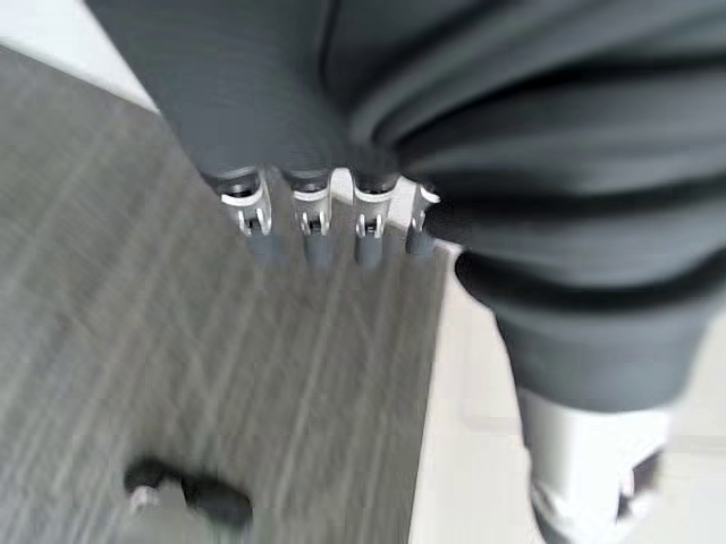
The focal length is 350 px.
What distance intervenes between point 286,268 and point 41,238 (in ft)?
1.200

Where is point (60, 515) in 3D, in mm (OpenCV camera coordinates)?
(-428, 309, 482)

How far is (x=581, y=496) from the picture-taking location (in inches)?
2.77

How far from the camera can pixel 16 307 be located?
19.90 inches

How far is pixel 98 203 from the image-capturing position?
572 millimetres

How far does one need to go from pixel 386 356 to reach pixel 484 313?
0.746 feet

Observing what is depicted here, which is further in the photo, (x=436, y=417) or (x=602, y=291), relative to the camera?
(x=436, y=417)

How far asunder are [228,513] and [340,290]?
1.378ft

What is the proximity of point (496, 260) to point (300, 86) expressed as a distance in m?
0.048

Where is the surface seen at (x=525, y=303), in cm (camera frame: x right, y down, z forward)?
(2.7, 0.2, 6.1)

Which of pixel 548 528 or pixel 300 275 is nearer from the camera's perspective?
pixel 548 528

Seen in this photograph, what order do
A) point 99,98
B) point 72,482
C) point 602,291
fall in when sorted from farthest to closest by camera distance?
1. point 99,98
2. point 72,482
3. point 602,291

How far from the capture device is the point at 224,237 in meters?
0.643

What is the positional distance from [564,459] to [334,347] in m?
0.633

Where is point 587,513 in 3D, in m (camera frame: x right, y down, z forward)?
(0.044, 0.045, 0.072)

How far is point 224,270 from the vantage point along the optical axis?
63.1 cm

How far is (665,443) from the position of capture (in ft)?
1.321

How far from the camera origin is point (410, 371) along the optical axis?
0.747 m

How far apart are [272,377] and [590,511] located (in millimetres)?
610

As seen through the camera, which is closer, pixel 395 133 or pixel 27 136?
pixel 395 133

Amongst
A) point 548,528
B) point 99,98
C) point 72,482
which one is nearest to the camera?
point 548,528

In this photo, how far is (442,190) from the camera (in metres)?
0.067

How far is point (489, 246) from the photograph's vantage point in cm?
6.1
